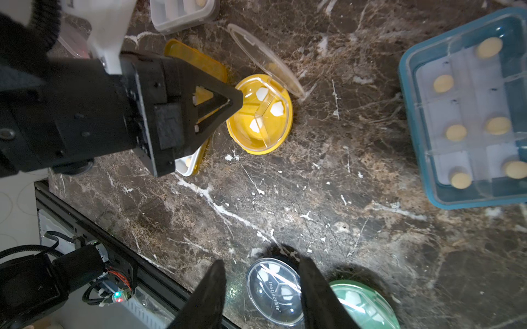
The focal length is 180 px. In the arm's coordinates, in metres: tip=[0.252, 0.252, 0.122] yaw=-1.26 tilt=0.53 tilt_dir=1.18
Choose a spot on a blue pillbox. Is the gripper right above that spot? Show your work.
Blue pillbox: at (467, 113)
Where the gripper would land: (307, 201)
Offset right in the picture: about 0.113 m
Offset up in the picture: about 0.080 m
Picture right, in the arm's axes = (cos(yaw), sin(yaw)) = (cos(-1.26), sin(-1.26)) = (0.306, -0.952)
Picture up, in the arm's axes = (-sin(yaw), cos(yaw)) = (0.952, 0.306)
Move = offset right * picture right + offset up * picture up = 0.113 * (0.306, -0.952) + 0.080 * (0.952, 0.306) = (0.111, -0.083) m
Goal = tip + move = (0.252, 0.252) + (0.111, -0.083) = (0.363, 0.169) m
Length of the move = sqrt(0.111^2 + (-0.083)^2) = 0.139 m
Lined up (within 0.02 m)? 0.139 >= 0.02, so no
